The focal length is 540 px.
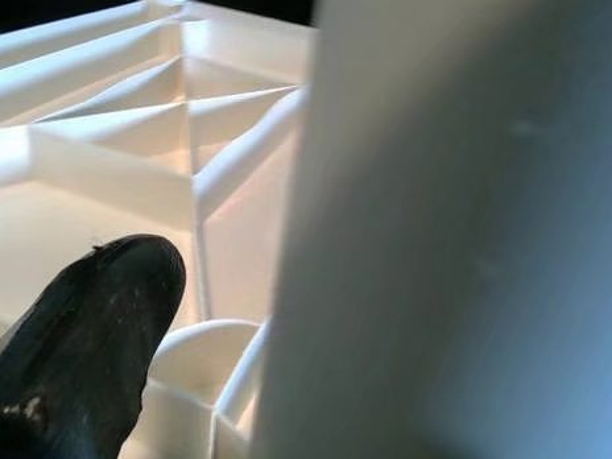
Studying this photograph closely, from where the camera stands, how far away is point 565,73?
0.062 m

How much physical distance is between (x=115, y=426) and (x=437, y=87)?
0.212 feet

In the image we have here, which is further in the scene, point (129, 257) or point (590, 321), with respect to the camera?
point (129, 257)

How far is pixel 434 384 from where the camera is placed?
0.061 m

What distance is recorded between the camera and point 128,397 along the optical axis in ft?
0.253

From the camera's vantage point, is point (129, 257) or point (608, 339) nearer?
point (608, 339)

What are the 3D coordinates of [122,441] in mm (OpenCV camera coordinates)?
(-26, 30, 76)

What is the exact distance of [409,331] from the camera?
6.3 cm

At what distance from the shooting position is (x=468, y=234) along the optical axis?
0.060 metres

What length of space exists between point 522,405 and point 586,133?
0.031m

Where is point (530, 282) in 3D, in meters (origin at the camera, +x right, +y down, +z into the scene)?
(0.024, 0.006, 0.057)

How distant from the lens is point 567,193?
62 millimetres

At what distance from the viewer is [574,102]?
6.2 centimetres

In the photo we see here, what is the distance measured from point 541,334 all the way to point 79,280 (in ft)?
0.199

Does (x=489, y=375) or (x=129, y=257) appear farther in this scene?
(x=129, y=257)

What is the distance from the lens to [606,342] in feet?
0.180

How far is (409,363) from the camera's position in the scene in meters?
0.063

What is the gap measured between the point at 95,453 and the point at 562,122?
0.230ft

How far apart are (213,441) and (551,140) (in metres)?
0.119

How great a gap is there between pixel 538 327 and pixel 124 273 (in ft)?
0.190

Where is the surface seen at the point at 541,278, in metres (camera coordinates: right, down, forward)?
(0.025, 0.005, 0.057)
